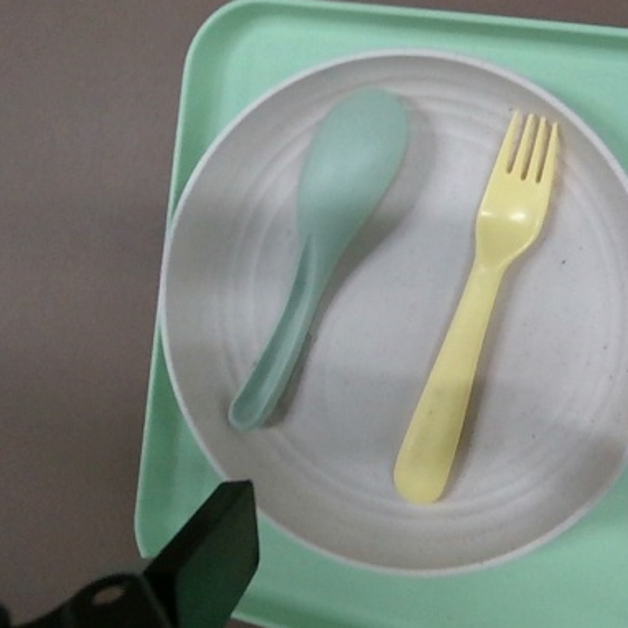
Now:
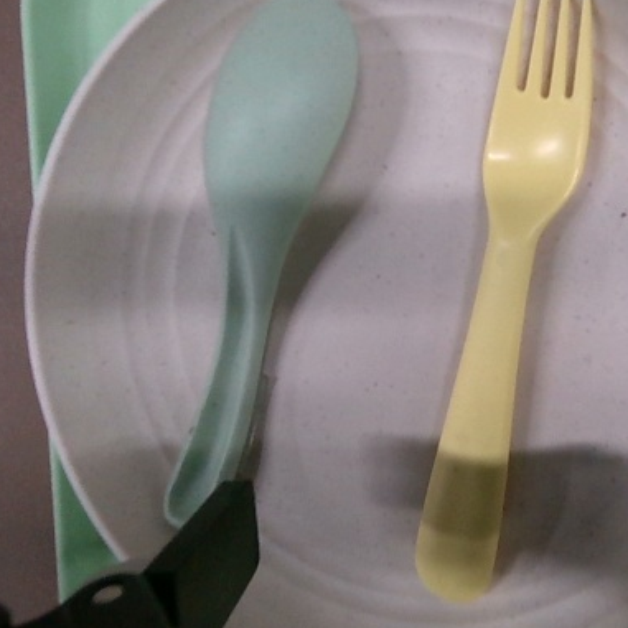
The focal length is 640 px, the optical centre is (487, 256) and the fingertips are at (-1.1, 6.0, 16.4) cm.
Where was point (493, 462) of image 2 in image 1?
[455, 413]
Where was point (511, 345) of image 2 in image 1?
[478, 336]
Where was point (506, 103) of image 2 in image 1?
[498, 179]
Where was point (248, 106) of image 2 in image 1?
[333, 157]
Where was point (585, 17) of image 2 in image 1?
[554, 134]
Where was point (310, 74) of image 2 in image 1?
[376, 143]
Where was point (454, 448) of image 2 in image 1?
[431, 400]
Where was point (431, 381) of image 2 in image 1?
[422, 353]
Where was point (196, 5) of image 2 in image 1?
[310, 88]
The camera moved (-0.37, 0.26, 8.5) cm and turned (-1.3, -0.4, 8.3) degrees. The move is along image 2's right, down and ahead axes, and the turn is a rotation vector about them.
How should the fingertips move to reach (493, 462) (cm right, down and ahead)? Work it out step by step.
In image 1: (455, 413)
Lens distortion: small
Corrected for the turn = (455, 413) rotated by (1.3, 0.4, -8.3) degrees = (481, 400)
Shift in y = 400 - 462 = -62 px
Pixels from centre = 400 - 256 = 144 px
Depth = (focal length * move down - pixels from centre * move ahead) / shift = (640 * 0.26 - 144 * 8.5) / (-62) = (166.4 - 1224) / (-62) = -1057.6 / (-62) = 17.1 cm
Right of the camera = (x - centre x) * depth / focal length = (493 - 487) * 17.1 / 640 = 0.2 cm
Down from the camera = (y - centre y) * depth / focal length = (462 - 256) * 17.1 / 640 = 5.5 cm
From the fingertips = (right, down, depth) - fingertips = (0.2, 5.5, 17.1) - (-1.1, 6.0, 16.4) = (1.3, -0.5, 0.7) cm
Would closing now pinch that exact spot? maybe
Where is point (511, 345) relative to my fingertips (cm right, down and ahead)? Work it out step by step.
In image 1: (478, 336)
Lens distortion: small
Corrected for the turn = (478, 336) rotated by (1.3, 0.4, -8.3) degrees = (493, 321)
Shift in y = 321 - 345 = -24 px
Pixels from centre = 321 - 256 = 65 px
Depth = (focal length * move down - pixels from centre * move ahead) / shift = (640 * 0.26 - 65 * 8.5) / (-24) = (166.4 - 552.5) / (-24) = -386.1 / (-24) = 16.1 cm
Right of the camera = (x - centre x) * depth / focal length = (511 - 487) * 16.1 / 640 = 0.6 cm
Down from the camera = (y - centre y) * depth / focal length = (345 - 256) * 16.1 / 640 = 2.2 cm
From the fingertips = (right, down, depth) - fingertips = (0.6, 2.2, 16.1) - (-1.1, 6.0, 16.4) = (1.7, -3.8, -0.3) cm
Would closing now pinch that exact spot? no
